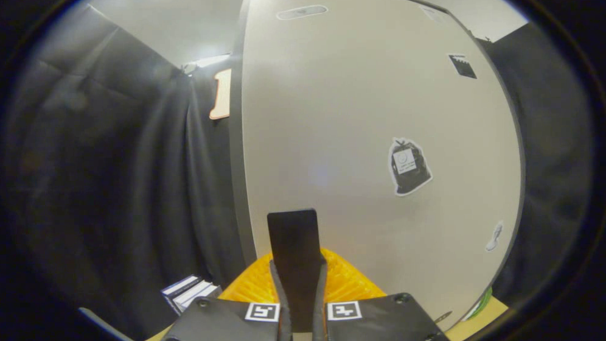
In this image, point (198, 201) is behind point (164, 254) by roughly 17 centimeters.
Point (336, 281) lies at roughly 9 centimeters from the camera.
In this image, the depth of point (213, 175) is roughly 74 centimeters.
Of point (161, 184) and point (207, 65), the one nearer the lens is point (161, 184).
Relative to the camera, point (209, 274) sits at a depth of 71 centimeters.
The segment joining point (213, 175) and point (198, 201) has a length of 15 centimeters.
